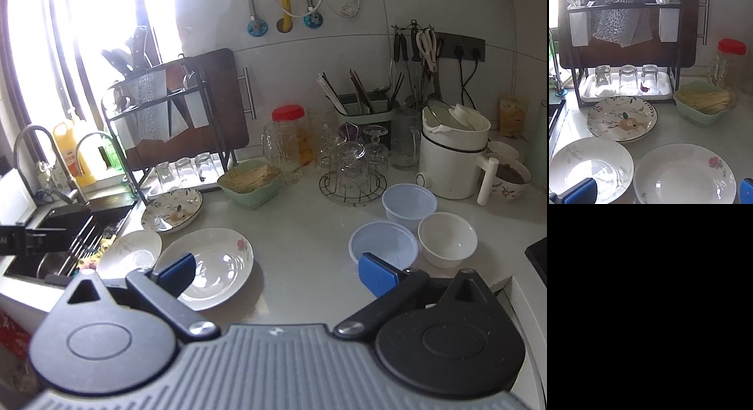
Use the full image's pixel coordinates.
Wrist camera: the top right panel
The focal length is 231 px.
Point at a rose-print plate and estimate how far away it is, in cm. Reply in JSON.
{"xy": [685, 183], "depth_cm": 47.3}
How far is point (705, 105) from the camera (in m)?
0.593
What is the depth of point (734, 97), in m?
0.664
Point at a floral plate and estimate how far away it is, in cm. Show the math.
Position in the image: (622, 119)
Edges: (586, 119), (657, 119)
Size in the image = 657 - 586 = 71 px
True size: about 18.6 cm
Distance from the camera = focal length * true size / size in the image = 231 * 18.6 / 71 = 60.5 cm
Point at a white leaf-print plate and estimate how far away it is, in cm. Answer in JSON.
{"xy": [591, 169], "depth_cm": 48.5}
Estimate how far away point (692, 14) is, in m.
0.620
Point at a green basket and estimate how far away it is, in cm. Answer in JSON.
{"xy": [702, 106], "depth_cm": 59.5}
